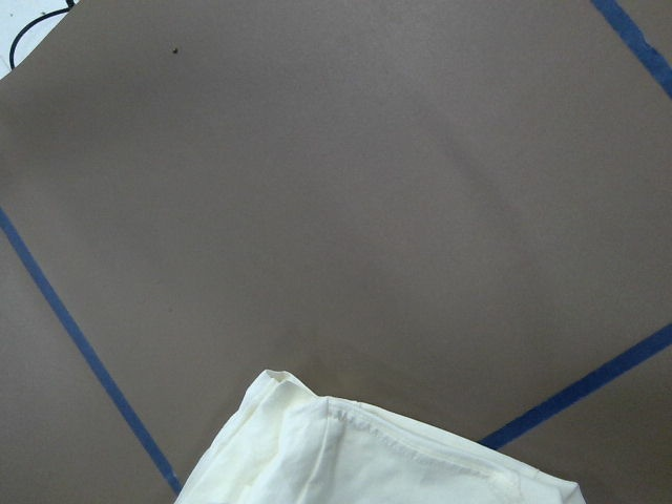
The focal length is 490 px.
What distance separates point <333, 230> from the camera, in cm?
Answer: roughly 30.9 cm
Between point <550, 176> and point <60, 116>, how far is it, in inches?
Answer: roughly 13.2 in
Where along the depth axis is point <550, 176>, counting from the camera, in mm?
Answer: roughly 277 mm
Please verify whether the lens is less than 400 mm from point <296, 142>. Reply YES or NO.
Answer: YES
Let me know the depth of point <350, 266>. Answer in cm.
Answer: roughly 30.7 cm
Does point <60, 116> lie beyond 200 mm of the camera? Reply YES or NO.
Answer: YES
